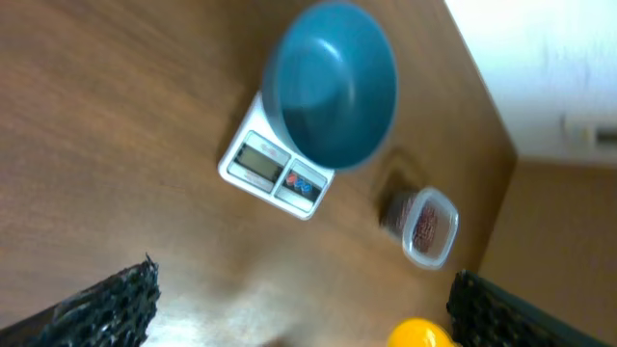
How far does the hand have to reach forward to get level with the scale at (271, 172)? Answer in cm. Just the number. 27.3
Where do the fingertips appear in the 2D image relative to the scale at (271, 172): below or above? Below
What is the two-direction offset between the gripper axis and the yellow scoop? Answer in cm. right: 11.7, down: 23.2
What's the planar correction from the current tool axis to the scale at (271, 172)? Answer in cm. left: 4.6, down: 9.4
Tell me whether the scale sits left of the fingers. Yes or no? Yes
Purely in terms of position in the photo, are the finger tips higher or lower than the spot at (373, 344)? Higher
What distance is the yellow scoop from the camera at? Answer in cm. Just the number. 33.8
